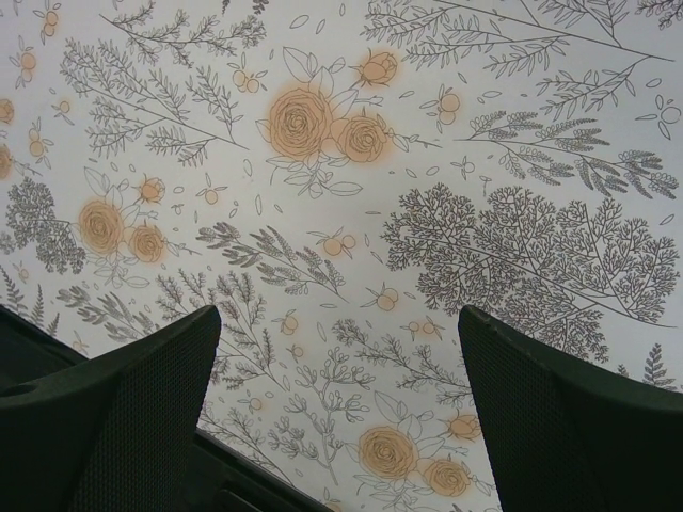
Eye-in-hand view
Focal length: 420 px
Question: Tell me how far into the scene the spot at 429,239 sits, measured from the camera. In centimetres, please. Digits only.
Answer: 24.6

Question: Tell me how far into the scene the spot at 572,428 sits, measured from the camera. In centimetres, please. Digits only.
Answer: 7.6

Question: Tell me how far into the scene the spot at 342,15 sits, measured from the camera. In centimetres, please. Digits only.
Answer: 23.6

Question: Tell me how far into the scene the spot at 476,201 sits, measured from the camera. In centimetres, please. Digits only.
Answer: 23.5

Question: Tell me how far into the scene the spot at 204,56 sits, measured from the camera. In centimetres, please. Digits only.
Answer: 26.2

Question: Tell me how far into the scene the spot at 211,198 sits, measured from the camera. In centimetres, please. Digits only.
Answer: 27.9

